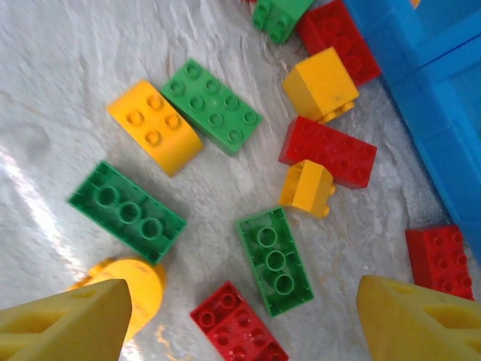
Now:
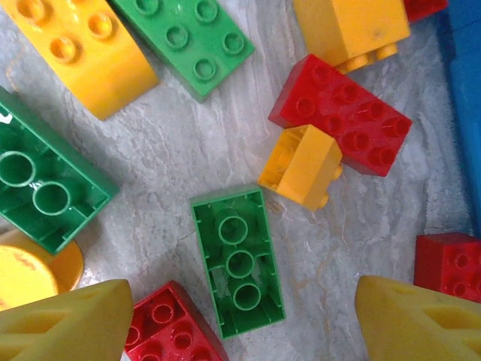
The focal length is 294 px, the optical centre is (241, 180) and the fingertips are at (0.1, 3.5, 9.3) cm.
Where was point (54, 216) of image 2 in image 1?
[152, 241]
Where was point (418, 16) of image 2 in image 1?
[364, 82]
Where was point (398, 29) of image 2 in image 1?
[350, 93]
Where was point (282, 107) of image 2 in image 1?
[286, 151]
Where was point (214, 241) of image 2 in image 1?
[255, 246]
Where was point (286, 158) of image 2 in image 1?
[294, 184]
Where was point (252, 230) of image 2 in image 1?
[280, 238]
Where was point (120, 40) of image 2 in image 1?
[183, 127]
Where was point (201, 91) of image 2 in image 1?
[233, 149]
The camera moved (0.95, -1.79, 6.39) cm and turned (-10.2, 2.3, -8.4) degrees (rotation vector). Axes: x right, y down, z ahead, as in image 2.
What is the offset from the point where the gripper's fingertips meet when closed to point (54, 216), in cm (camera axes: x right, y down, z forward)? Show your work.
Same point in image 1: (152, 241)
Lens distortion: small
With the camera's turn undone = (152, 241) rotated by (10.2, -2.3, 8.4) degrees = (136, 174)
Disparity in x = 136 - 54 = 82 px
Pixels from centre = 136 - 241 = -105 px
Depth = (focal length · move right - pixels from centre · move ahead) / disparity = (294 · 0.95 - (-105) · 6.39) / 82 = (279.3 - (-670.95)) / 82 = 950.25 / 82 = 11.6 cm
Right of the camera = (x - centre x) · depth / focal length = (54 - 241) · 11.6 / 294 = -7.4 cm
Down from the camera = (y - centre y) · depth / focal length = (216 - 180) · 11.6 / 294 = 1.4 cm
Offset = (right, down, depth) - fingertips = (-7.4, 1.4, 11.6) - (0.1, 3.5, 9.3) = (-7.5, -2.1, 2.3) cm
Between the fingers? no
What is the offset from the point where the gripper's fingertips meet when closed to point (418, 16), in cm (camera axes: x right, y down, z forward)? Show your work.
Same point in image 1: (364, 82)
Lens distortion: small
With the camera's turn undone = (364, 82) rotated by (10.2, -2.3, 8.4) degrees = (376, 42)
Disparity in x = 376 - 418 = -42 px
Pixels from centre = 376 - 241 = 135 px
Depth = (focal length · move right - pixels from centre · move ahead) / disparity = (294 · 0.95 - 135 · 6.39) / (-42) = (279.3 - 862.65) / (-42) = -583.35 / (-42) = 13.9 cm
Right of the camera = (x - centre x) · depth / focal length = (418 - 241) · 13.9 / 294 = 8.4 cm
Down from the camera = (y - centre y) · depth / focal length = (16 - 180) · 13.9 / 294 = -7.8 cm
Offset = (right, down, depth) - fingertips = (8.4, -7.8, 13.9) - (0.1, 3.5, 9.3) = (8.3, -11.3, 4.6) cm
Between the fingers? no
